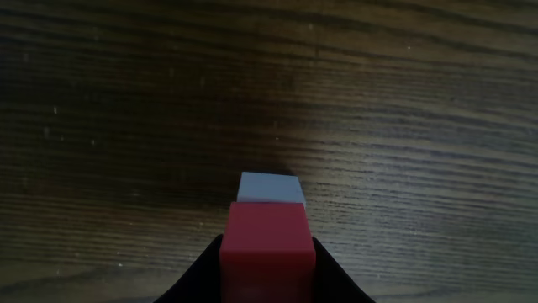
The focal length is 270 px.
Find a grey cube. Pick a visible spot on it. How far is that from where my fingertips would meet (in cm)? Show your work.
Where the fingertips would meet: at (263, 253), depth ~ 9.6 cm
Grey cube: at (271, 188), depth ~ 11.3 cm
Forward = object depth - fingertip depth = 11.3 - 9.6 = 1.7 cm
Right of the fingertips ~ 0.3 cm
Down from the fingertips ~ -2.1 cm
Distance = sqrt(forward**2 + right**2 + down**2) = sqrt(1.7**2 + 0.3**2 + (-2.1)**2) = 2.7 cm
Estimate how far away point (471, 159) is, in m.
0.125
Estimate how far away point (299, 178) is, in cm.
12.7
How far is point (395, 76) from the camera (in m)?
0.115
